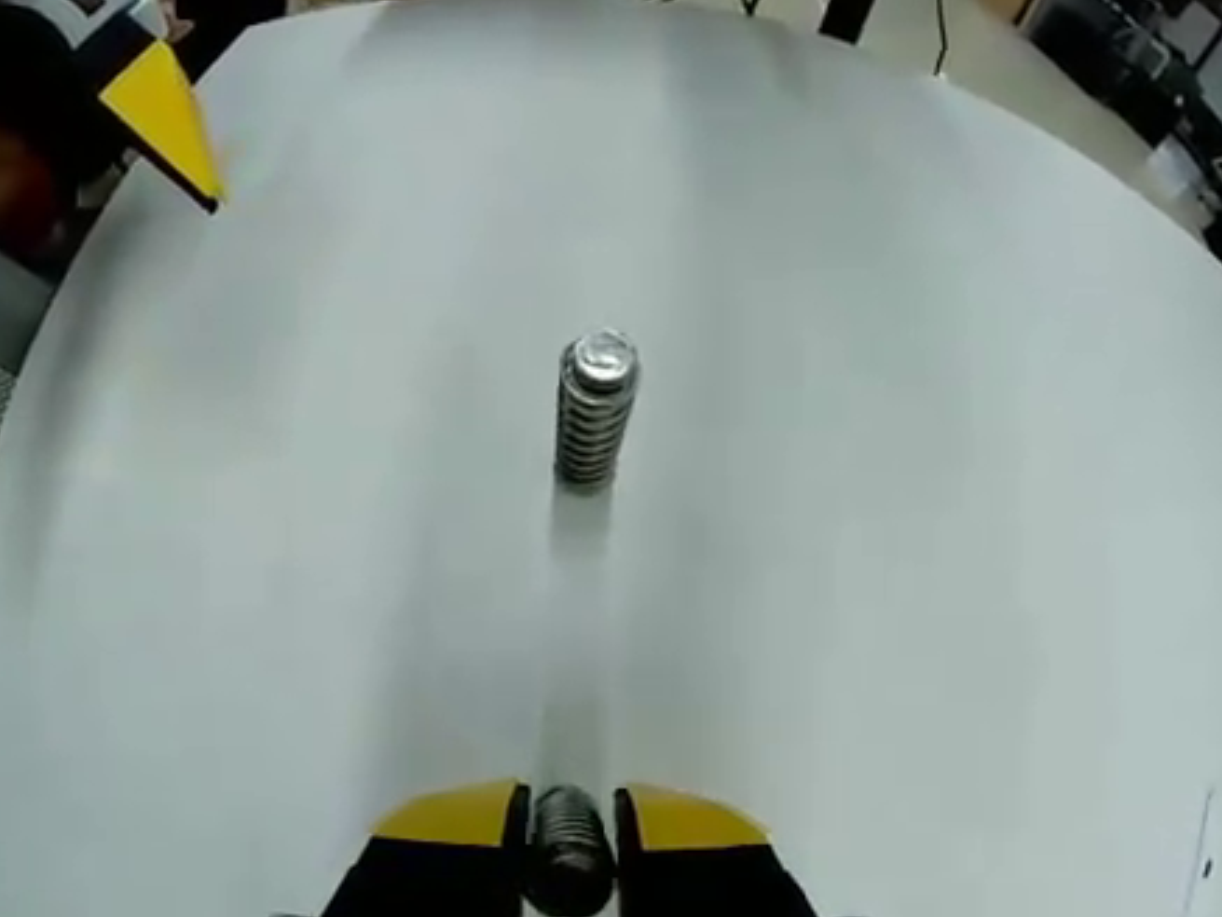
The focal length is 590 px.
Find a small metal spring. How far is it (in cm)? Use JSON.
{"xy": [597, 392], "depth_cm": 11.0}
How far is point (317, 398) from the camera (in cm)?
16.7
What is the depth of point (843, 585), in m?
0.15
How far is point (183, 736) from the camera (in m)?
0.14
